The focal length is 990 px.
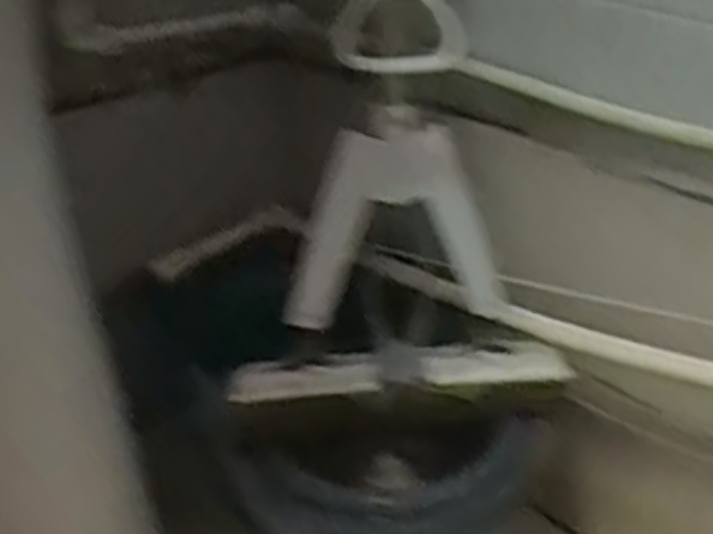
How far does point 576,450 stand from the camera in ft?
2.64

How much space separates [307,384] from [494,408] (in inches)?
5.91

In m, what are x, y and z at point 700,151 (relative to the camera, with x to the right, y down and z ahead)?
(0.248, -0.084, 0.712)

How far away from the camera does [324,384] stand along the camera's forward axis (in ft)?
2.50

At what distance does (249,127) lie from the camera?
131.7 centimetres

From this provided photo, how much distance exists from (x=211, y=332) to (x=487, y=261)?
448 mm

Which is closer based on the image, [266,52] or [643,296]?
[643,296]

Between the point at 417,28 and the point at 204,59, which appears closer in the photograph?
the point at 417,28

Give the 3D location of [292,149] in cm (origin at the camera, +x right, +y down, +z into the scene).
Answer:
(-9.4, -17.1, 145.3)

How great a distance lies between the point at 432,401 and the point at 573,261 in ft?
0.51

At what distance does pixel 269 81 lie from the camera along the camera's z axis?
1.27 m

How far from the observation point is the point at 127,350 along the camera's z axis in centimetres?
105.8

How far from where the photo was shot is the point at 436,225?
75.7 centimetres

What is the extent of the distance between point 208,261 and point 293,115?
404mm

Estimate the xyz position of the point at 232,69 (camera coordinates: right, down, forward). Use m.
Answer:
(-0.145, -0.231, 1.164)

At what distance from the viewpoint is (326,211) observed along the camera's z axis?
0.73m

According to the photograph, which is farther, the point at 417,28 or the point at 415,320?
the point at 415,320

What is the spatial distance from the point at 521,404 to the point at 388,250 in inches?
6.54

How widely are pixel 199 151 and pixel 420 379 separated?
587 millimetres

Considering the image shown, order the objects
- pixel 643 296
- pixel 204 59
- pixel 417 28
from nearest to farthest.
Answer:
pixel 417 28, pixel 643 296, pixel 204 59

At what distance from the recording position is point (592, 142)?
0.73 metres

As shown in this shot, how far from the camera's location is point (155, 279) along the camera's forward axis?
1.00m

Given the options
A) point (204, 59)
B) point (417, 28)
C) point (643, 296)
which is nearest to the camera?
point (417, 28)
